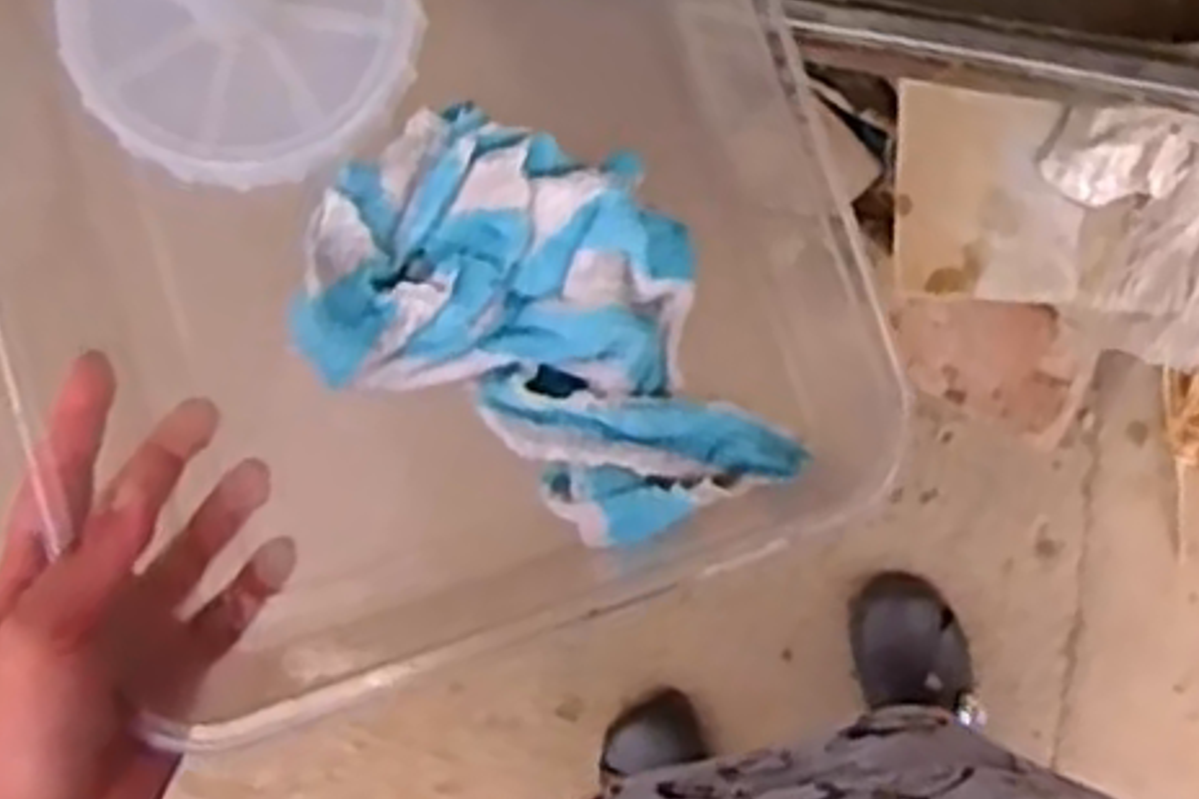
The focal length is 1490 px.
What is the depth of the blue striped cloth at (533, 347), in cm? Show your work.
Edges: (328, 182), (803, 469)
Real size ≈ 18.9 cm
Size in the image = √((803 - 328)² + (469 - 182)²) = 555 px
Depth = focal length · real size / size in the image = 1490 · 18.9 / 555 = 50.7 cm
